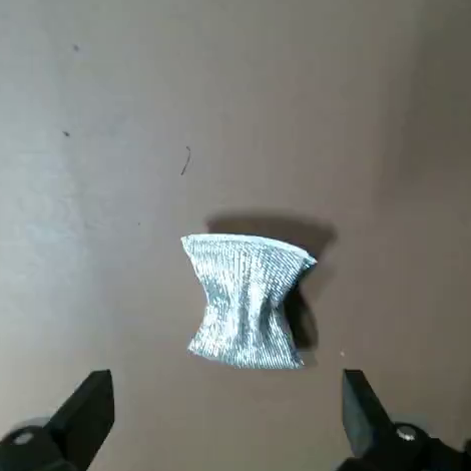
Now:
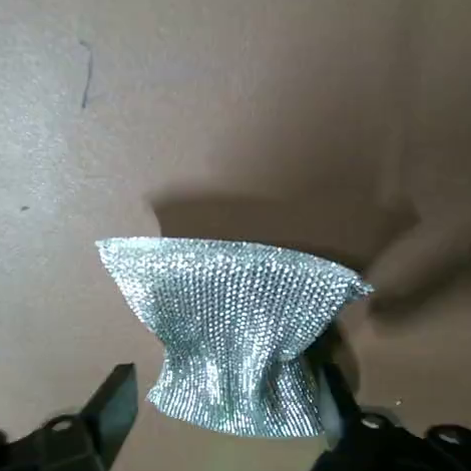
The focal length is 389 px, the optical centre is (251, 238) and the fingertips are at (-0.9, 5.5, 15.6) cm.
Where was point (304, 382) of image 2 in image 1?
[284, 326]
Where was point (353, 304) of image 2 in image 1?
[307, 271]
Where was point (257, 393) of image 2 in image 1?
[257, 327]
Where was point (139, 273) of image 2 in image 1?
[202, 252]
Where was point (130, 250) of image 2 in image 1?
[199, 240]
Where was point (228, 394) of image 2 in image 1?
[242, 327]
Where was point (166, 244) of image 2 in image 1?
[217, 236]
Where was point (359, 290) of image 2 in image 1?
[308, 261]
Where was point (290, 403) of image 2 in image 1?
[276, 336]
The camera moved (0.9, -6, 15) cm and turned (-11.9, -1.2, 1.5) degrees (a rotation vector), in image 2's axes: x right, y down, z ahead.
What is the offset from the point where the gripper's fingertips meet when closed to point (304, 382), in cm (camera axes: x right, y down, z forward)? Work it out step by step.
Same point in image 1: (284, 326)
Lens distortion: small
Corrected for the turn = (284, 326) rotated by (11.9, 1.2, -1.5) degrees = (293, 243)
Shift in y = 243 - 382 = -139 px
Pixels from centre = 243 - 238 = 5 px
Depth = (focal length * move down - pixels from centre * move ahead) / shift = (389 * (-6) - 5 * 15) / (-139) = (-2334 - 75) / (-139) = -2409 / (-139) = 17.3 cm
Right of the camera = (x - centre x) * depth / focal length = (304 - 251) * 17.3 / 389 = 2.4 cm
Down from the camera = (y - centre y) * depth / focal length = (382 - 238) * 17.3 / 389 = 6.4 cm
From the fingertips = (right, down, depth) - fingertips = (2.4, 6.4, 17.3) - (-0.9, 5.5, 15.6) = (3.3, 0.9, 1.7) cm
Is that point where the fingertips would close? no
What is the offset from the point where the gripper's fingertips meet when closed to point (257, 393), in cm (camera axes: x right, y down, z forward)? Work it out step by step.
Same point in image 1: (257, 327)
Lens distortion: small
Corrected for the turn = (257, 327) rotated by (11.9, 1.2, -1.5) degrees = (266, 244)
Shift in y = 244 - 393 = -149 px
Pixels from centre = 244 - 238 = 6 px
Depth = (focal length * move down - pixels from centre * move ahead) / shift = (389 * (-6) - 6 * 15) / (-149) = (-2334 - 90) / (-149) = -2424 / (-149) = 16.3 cm
Right of the camera = (x - centre x) * depth / focal length = (257 - 251) * 16.3 / 389 = 0.3 cm
Down from the camera = (y - centre y) * depth / focal length = (393 - 238) * 16.3 / 389 = 6.5 cm
From the fingertips = (right, down, depth) - fingertips = (0.3, 6.5, 16.3) - (-0.9, 5.5, 15.6) = (1.2, 1.0, 0.7) cm
Is that point where the fingertips would close? maybe
